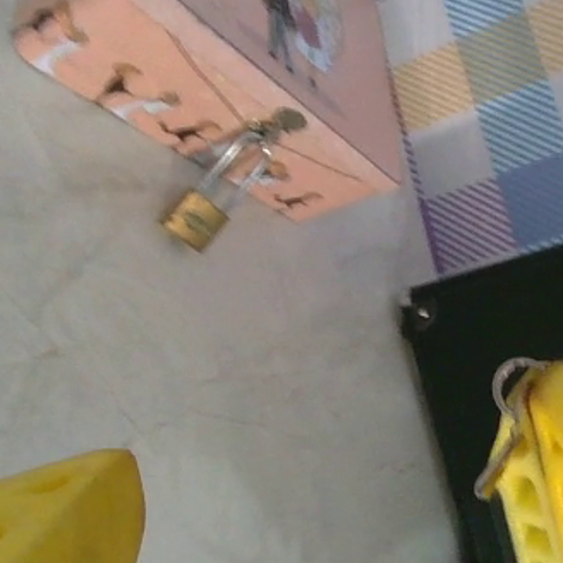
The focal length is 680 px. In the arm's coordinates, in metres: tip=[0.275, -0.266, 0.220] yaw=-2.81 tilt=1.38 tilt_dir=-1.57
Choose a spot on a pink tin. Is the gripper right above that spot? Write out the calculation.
Pink tin: pixel (187, 0)
Going straight down, the gripper lands: left of the image
Error right in the image ≈ 0.013 m
Error up in the image ≈ 0.244 m
Image right, in the arm's axes = (cos(yaw), sin(yaw)) = (cos(-2.81), sin(-2.81)) = (-0.946, -0.326)
Image up, in the arm's axes = (-sin(yaw), cos(yaw)) = (0.326, -0.946)
Move = error right × image right + error up × image up = 0.013 × (-0.946, -0.326) + 0.244 × (0.326, -0.946) = (0.067, -0.235) m
Target = tip + move = (0.275, -0.266) + (0.067, -0.235) = (0.342, -0.501) m
Distance to move = √(0.067² + (-0.235)²) = 0.244 m
Lined up (within 0.02 m)? 0.244 ≥ 0.02, so no
